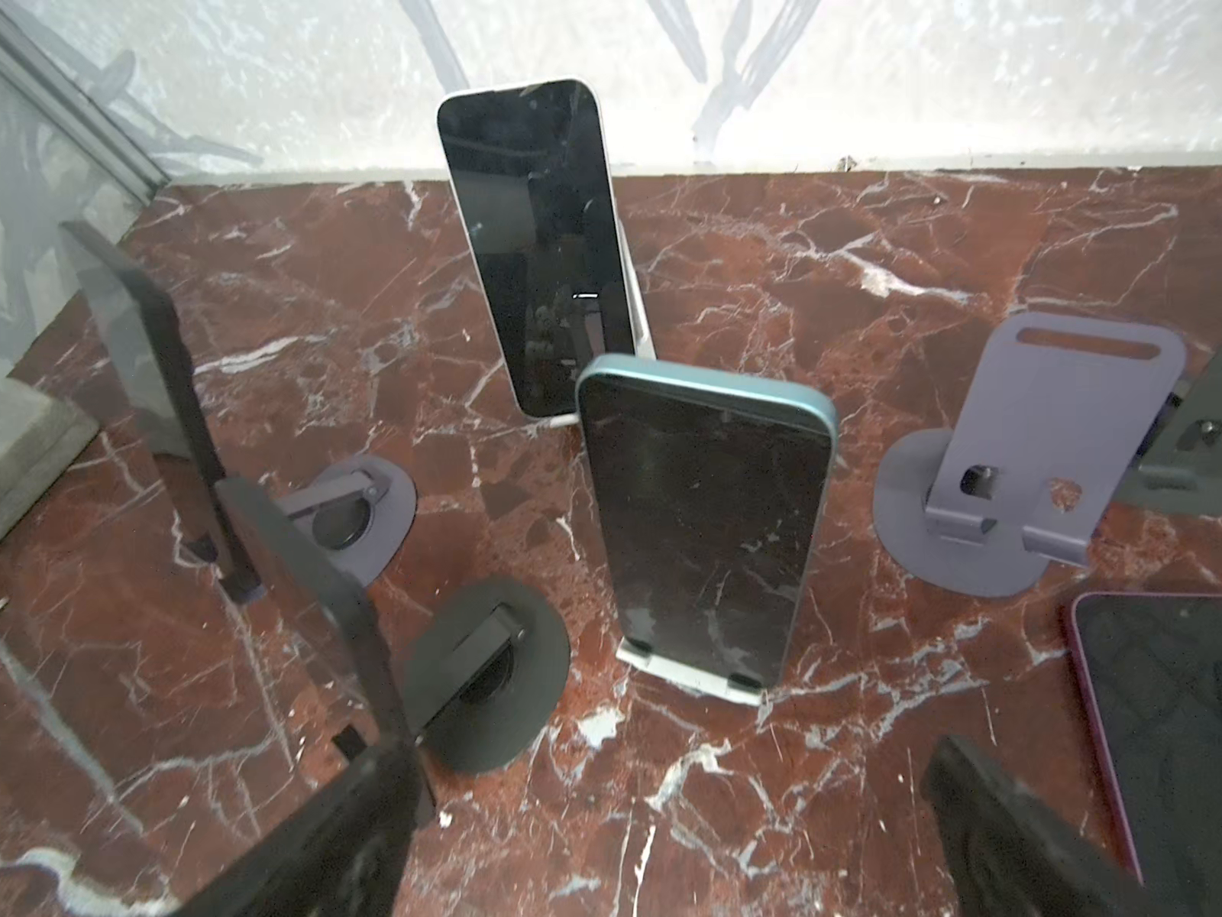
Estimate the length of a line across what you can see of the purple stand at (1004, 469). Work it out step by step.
Real size ≈ 12.7 cm
Edges: (947, 588), (1079, 317)
Size in the image = sqrt((1079 - 947)^2 + (588 - 317)^2) = 301 px
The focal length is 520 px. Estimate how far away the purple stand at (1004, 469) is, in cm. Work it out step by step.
Distance = focal length * real size / size in the image = 520 * 12.7 / 301 = 21.9 cm
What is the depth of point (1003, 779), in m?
0.077
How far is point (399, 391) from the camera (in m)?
0.351
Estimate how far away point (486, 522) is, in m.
0.298
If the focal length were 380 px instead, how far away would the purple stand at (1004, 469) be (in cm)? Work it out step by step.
Distance = focal length * real size / size in the image = 380 * 12.7 / 301 = 16.0 cm
